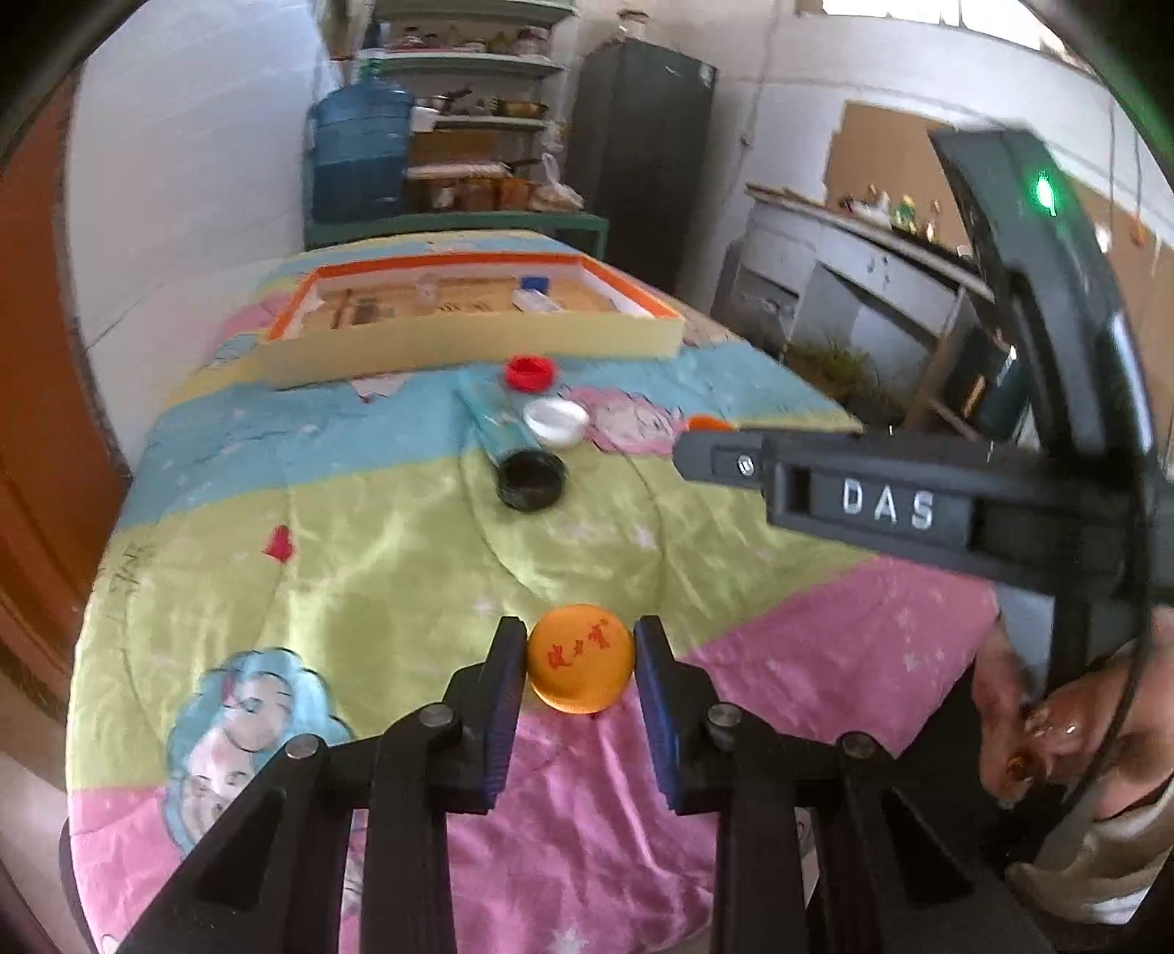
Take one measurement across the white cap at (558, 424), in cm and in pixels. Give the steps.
Real size ≈ 3.4 cm
Edge pixels: (522, 411), (585, 434)
Size in pixels = √((585 − 522)² + (434 − 411)²) = 67 px
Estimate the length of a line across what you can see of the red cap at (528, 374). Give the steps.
Real size ≈ 3.2 cm
Edge pixels: (503, 374), (557, 374)
Size in pixels = 557 − 503 = 54 px
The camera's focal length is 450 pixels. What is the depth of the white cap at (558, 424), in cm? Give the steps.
Depth = focal length × real size / size in pixels = 450 × 3.4 / 67 = 22.8 cm
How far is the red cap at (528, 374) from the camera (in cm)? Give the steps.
Depth = focal length × real size / size in pixels = 450 × 3.2 / 54 = 26.7 cm
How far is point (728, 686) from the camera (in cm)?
13.5
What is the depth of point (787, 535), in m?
0.194
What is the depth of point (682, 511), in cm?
19.7
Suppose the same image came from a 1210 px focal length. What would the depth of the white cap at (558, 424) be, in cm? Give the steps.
Depth = focal length × real size / size in pixels = 1210 × 3.4 / 67 = 61.4 cm
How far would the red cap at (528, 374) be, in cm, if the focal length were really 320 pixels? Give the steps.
Depth = focal length × real size / size in pixels = 320 × 3.2 / 54 = 19.0 cm
